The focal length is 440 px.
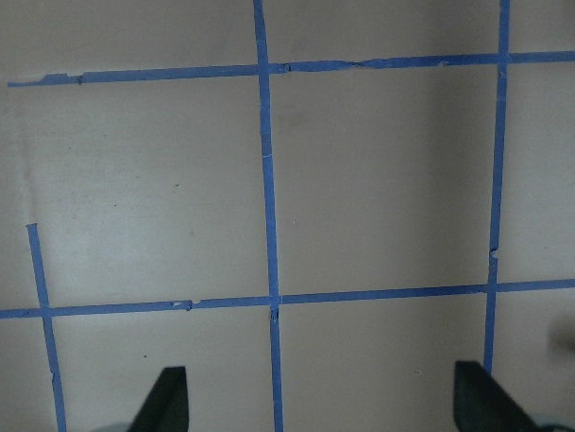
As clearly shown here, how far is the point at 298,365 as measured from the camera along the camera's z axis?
500 mm

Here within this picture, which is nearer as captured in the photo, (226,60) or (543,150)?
(226,60)

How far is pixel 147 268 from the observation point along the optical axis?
46.9 cm

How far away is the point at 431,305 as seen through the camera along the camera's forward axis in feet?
1.614

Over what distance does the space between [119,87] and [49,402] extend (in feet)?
1.185

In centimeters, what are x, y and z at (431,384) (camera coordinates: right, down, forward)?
(16.8, 19.6, 51.2)

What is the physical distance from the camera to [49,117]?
1.422ft

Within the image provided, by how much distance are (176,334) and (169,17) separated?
32.8cm

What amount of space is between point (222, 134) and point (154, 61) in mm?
95

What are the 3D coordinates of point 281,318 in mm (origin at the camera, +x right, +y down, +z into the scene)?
(-6, 113, 487)

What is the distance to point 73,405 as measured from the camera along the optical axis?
1.635 feet

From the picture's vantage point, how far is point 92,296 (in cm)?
47.3

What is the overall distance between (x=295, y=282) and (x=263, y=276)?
3.5 cm

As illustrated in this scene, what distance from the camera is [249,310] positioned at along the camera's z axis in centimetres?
48.3

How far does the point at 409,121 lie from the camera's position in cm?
44.7

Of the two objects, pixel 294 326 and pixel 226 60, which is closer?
pixel 226 60

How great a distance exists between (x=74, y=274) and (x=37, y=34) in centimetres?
24.2

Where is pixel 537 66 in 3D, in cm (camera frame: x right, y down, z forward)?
(25.1, -15.0, 44.0)

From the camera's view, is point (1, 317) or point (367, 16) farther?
point (1, 317)

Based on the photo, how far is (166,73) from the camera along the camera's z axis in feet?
1.407

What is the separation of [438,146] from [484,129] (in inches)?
1.98
